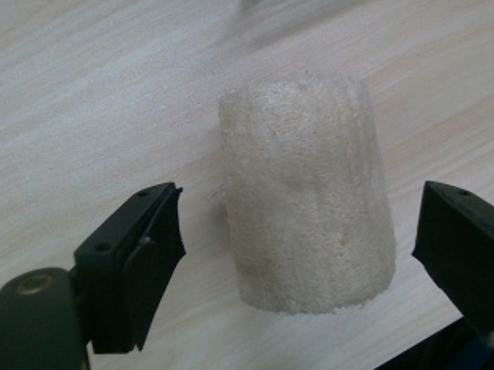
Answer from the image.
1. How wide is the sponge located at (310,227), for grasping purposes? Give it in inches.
2.2
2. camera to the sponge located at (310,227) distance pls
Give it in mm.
110
